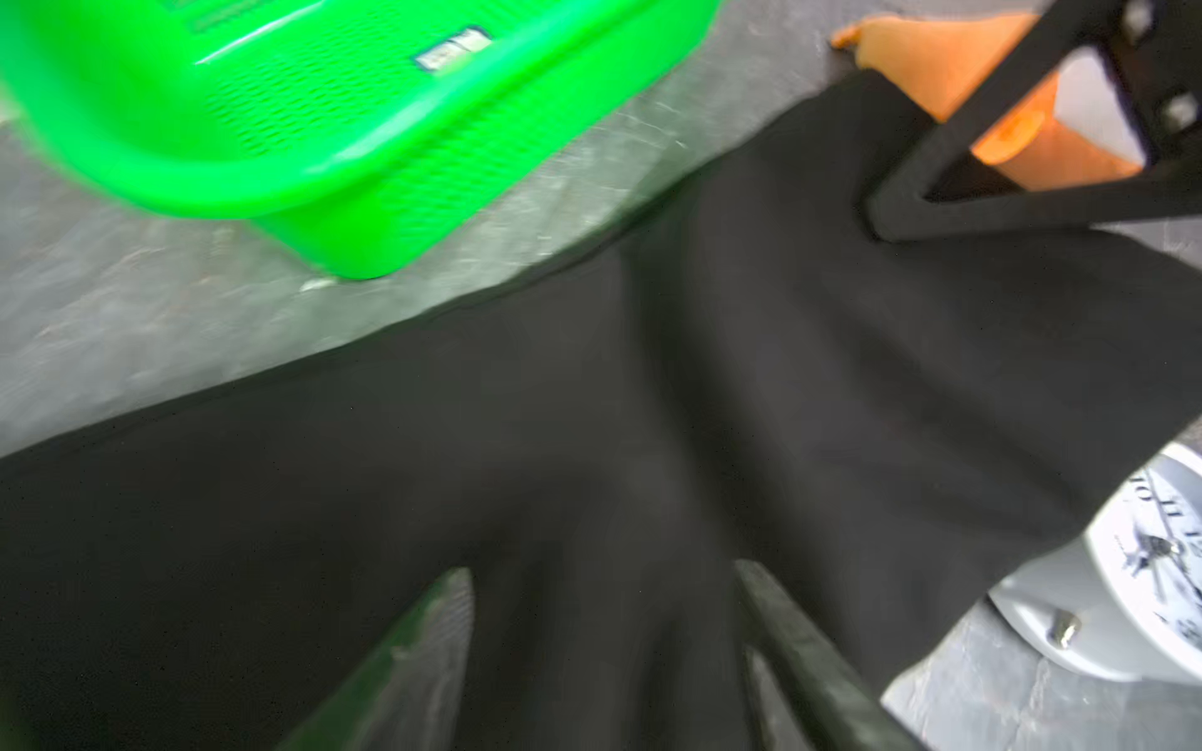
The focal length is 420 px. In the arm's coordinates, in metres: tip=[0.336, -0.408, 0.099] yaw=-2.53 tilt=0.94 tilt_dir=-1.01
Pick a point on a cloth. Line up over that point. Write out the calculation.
Cloth: at (757, 384)
Spot straight below the gripper: (586, 593)
Offset right in the picture ≈ 0.060 m
Offset up in the picture ≈ 0.063 m
Picture right, in the arm's axes = (cos(yaw), sin(yaw)) = (cos(-2.53), sin(-2.53)) = (-0.819, -0.574)
Picture up, in the arm's axes = (-sin(yaw), cos(yaw)) = (0.574, -0.819)
Move = offset right × picture right + offset up × picture up = 0.060 × (-0.819, -0.574) + 0.063 × (0.574, -0.819) = (-0.013, -0.086) m
Target = tip + move = (0.336, -0.408) + (-0.013, -0.086) = (0.323, -0.494) m
Distance to move = √((-0.013)² + (-0.086)²) = 0.087 m
Lined up already (within 0.02 m)? 0.087 ≥ 0.02, so no
